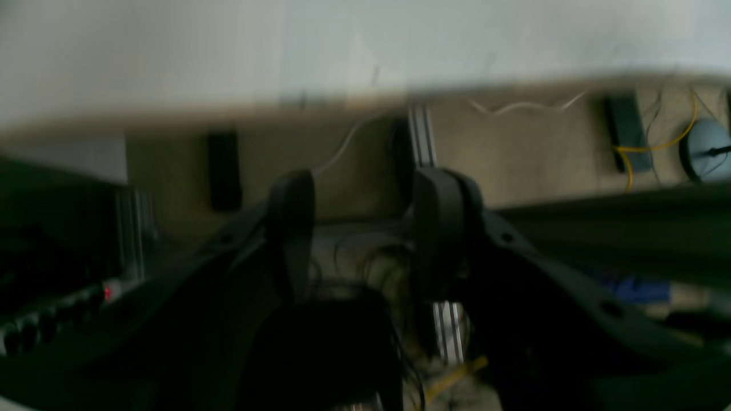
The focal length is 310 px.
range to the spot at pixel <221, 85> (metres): 0.145
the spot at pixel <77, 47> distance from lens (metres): 0.143
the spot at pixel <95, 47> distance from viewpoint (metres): 0.143
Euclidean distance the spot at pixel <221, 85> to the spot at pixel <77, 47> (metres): 0.070
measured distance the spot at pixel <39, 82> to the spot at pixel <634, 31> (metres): 0.289
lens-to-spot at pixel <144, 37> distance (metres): 0.144
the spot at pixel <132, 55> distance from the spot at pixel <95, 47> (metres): 0.018
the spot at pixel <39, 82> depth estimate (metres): 0.142
